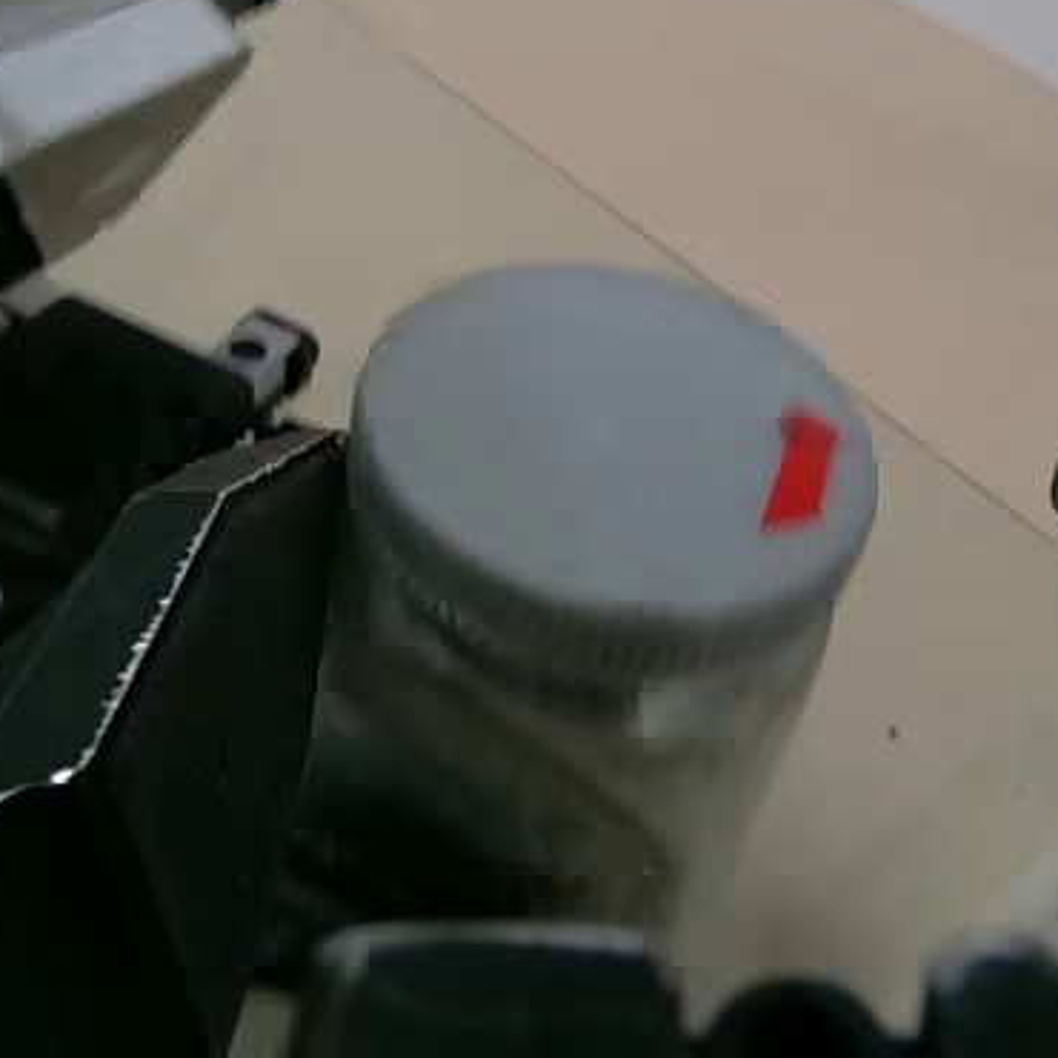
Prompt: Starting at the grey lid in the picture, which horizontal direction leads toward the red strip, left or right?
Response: right

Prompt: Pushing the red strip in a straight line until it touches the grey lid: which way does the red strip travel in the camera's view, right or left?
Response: left

